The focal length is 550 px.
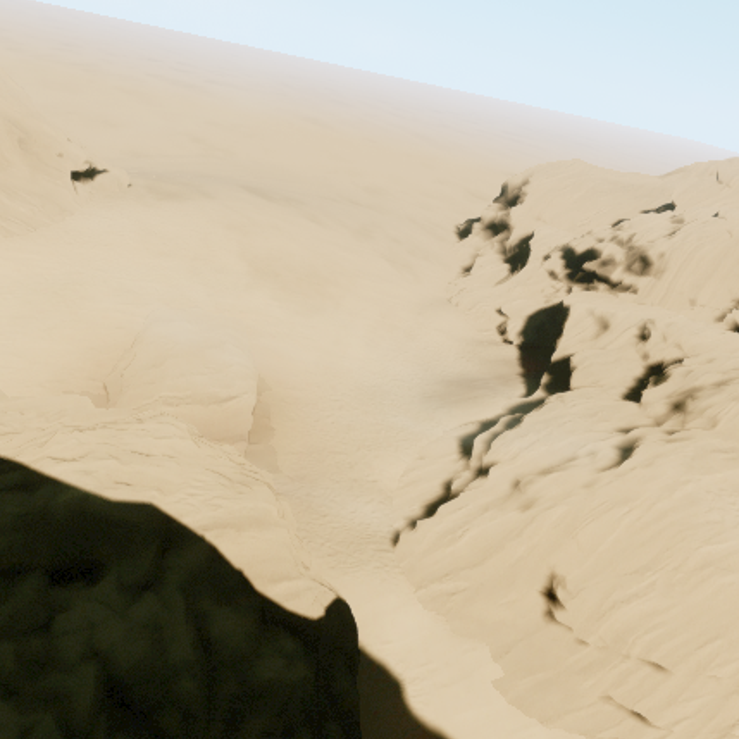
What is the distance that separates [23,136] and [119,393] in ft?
82.4

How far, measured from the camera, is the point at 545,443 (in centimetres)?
3245

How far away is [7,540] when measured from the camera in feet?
44.2

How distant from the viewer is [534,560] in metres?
28.4

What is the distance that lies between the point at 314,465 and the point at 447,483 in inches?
312

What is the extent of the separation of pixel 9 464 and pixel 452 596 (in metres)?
20.8

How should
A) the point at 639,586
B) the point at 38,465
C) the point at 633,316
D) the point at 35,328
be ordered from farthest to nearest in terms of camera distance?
the point at 633,316
the point at 35,328
the point at 639,586
the point at 38,465

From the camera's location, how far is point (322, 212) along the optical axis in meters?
68.3

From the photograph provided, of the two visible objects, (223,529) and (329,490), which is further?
(329,490)

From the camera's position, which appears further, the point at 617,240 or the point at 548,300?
the point at 548,300

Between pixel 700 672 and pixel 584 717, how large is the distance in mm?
5260

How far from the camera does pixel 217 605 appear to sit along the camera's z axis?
15.1m

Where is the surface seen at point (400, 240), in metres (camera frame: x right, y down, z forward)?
(3.86, -17.67, 73.84)

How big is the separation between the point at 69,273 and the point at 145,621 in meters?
30.8

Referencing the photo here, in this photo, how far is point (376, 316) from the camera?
50.4 metres

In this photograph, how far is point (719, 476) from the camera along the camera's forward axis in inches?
1117

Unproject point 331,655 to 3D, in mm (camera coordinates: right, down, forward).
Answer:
(-1293, 8558, 17773)

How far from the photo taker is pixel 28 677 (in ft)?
36.6

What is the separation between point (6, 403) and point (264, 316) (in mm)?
23826

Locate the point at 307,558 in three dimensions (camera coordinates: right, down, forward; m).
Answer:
(-2.15, 6.09, 18.70)

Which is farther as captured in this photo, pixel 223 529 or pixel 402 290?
pixel 402 290

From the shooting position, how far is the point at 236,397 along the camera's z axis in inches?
1218

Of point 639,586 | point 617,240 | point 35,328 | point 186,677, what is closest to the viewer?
point 186,677
